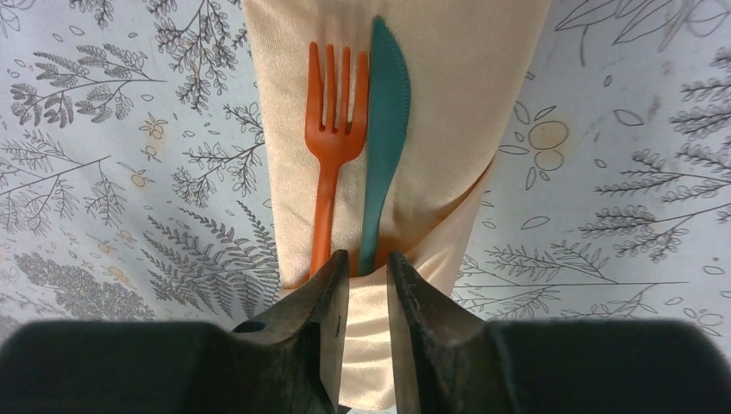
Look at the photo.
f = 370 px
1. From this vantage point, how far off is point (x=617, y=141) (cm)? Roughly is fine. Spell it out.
Thirteen centimetres
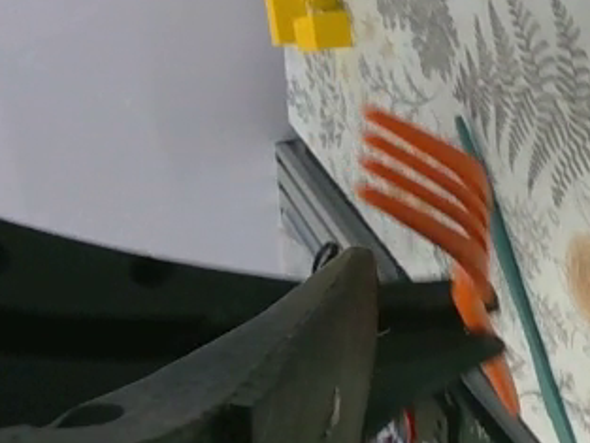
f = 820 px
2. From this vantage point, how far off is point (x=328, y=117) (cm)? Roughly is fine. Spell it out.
Sixty-four centimetres
